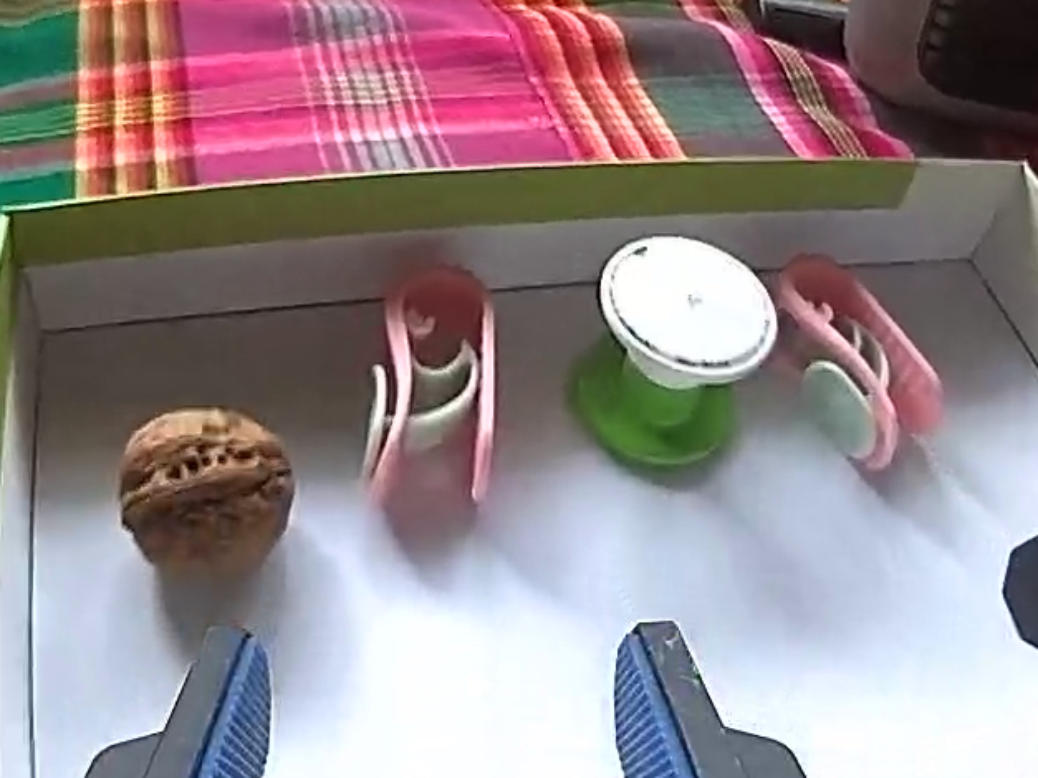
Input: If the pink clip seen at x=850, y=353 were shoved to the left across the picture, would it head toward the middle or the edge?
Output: The middle.
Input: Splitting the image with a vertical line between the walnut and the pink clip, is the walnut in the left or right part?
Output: Left.
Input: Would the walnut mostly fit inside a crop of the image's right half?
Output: No.
